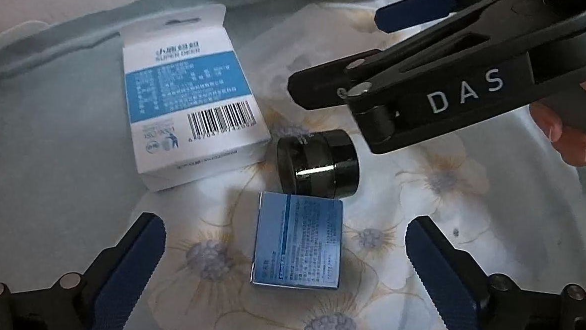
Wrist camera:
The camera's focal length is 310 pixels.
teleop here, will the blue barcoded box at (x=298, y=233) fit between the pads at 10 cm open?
Yes

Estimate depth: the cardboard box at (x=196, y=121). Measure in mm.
Estimated at 170 mm.

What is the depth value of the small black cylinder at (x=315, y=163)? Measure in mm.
Looks like 161 mm.

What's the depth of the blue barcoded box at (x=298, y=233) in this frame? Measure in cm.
The depth is 15.0 cm.

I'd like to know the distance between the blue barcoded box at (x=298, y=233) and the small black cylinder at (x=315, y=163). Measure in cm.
~3.7 cm

